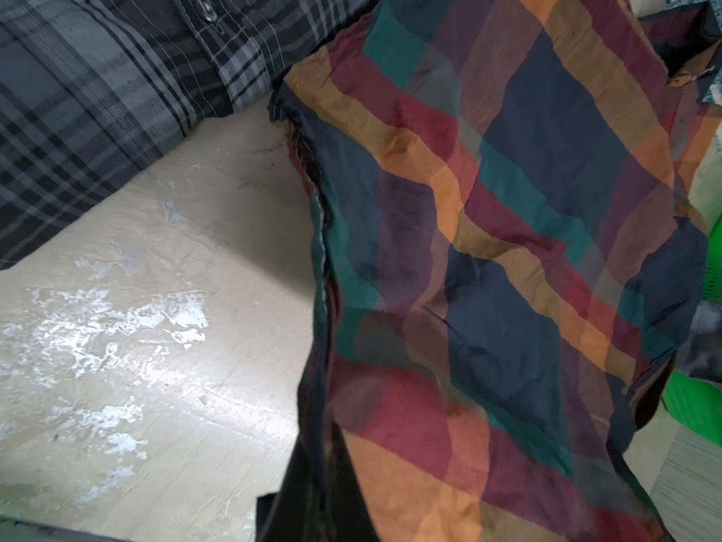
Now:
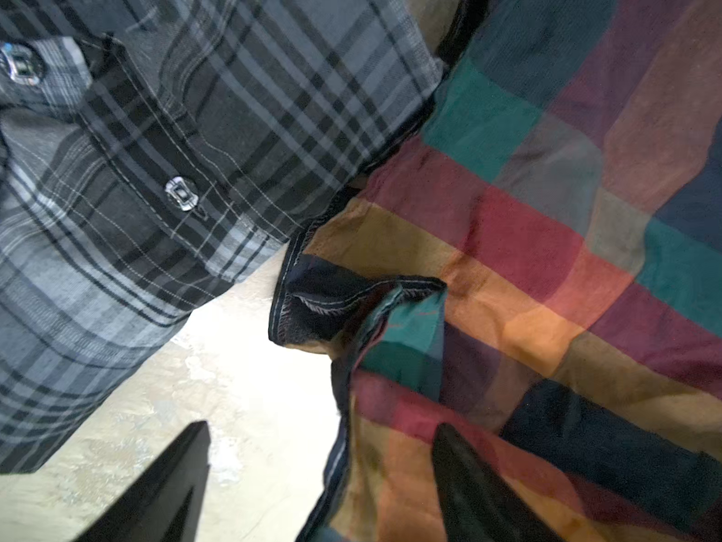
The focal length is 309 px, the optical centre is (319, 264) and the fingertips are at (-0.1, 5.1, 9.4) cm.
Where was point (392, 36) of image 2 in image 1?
out of view
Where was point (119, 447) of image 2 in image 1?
[74, 300]
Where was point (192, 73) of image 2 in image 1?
out of view
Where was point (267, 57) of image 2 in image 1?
out of view
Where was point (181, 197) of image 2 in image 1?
[206, 9]
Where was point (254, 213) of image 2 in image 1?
[261, 39]
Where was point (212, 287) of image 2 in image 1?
[216, 103]
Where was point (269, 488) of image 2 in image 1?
[233, 347]
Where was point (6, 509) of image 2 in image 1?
out of view
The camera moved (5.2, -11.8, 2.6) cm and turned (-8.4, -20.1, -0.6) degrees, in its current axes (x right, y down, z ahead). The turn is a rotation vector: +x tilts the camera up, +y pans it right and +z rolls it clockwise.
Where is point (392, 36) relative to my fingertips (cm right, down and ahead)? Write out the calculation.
In image 1: out of view, so can't triangulate
Depth by eye ≈ 9.8 cm
Right of the camera ≈ 2.3 cm
Down from the camera ≈ -6.8 cm
From the fingertips = (right, down, depth) − fingertips = (2.3, -6.8, 9.8) − (-0.1, 5.1, 9.4) = (2.4, -11.9, 0.4) cm
Between the fingers? no
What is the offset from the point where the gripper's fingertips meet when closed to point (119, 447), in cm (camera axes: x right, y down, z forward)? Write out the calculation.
In image 1: (74, 300)
Lens distortion: small
Corrected for the turn = (74, 300) rotated by (8.4, 20.1, 0.6) degrees = (217, 250)
Parallax in y = 250 − 447 = -197 px
Pixels from centre = 250 − 264 = -14 px
Depth = (focal length × move down − pixels from centre × move ahead) ÷ parallax = (309 × (-11.8) − (-14) × 2.6) ÷ (-197) = (-3646.2 − (-36.4)) ÷ (-197) = -3609.8 ÷ (-197) = 18.3 cm
Right of the camera ≈ -11.8 cm
Down from the camera ≈ 10.2 cm
From the fingertips = (right, down, depth) − fingertips = (-11.8, 10.2, 18.3) − (-0.1, 5.1, 9.4) = (-11.7, 5.1, 8.9) cm
Between the fingers? no
